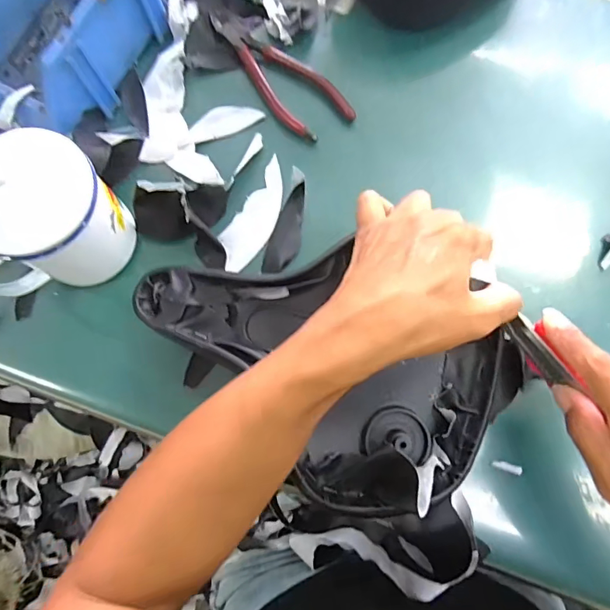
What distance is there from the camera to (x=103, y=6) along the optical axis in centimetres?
34.7

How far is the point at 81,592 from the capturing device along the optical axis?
0.22 metres

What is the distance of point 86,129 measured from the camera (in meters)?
0.38

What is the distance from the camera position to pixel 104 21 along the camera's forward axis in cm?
35.4

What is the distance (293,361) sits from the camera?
0.704ft

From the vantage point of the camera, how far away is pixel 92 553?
0.22m

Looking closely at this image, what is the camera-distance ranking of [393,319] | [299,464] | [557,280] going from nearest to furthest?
1. [393,319]
2. [299,464]
3. [557,280]

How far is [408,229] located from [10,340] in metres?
0.32

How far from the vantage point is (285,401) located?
212 millimetres

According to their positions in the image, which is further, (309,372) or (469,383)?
(469,383)

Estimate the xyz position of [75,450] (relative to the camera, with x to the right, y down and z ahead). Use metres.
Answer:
(-0.364, 0.234, 0.713)

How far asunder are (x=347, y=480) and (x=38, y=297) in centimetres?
28.1

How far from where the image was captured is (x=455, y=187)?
38.6cm

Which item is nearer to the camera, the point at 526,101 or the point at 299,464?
the point at 299,464

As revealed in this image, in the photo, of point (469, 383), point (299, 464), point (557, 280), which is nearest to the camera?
point (299, 464)

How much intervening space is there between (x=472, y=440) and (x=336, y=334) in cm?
13.7

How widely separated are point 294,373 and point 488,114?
0.32 m

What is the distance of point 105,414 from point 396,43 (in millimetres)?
400

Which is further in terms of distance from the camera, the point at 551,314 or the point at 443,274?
the point at 551,314

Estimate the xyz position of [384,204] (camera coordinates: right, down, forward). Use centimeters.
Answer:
(5.0, -6.2, 27.4)

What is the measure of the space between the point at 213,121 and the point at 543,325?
31.0 centimetres

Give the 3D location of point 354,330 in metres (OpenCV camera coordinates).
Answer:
(0.024, 0.012, 0.209)

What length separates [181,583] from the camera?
0.23m
